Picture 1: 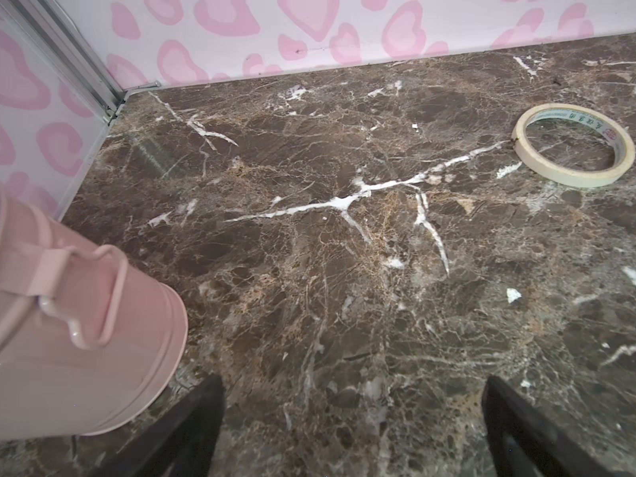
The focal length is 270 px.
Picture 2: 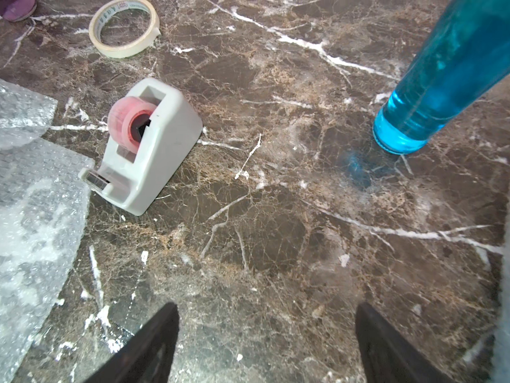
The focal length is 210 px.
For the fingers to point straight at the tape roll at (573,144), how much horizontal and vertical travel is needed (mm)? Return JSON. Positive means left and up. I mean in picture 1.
{"left_mm": -205, "up_mm": 49}
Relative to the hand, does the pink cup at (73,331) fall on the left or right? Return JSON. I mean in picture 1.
{"result": "left"}
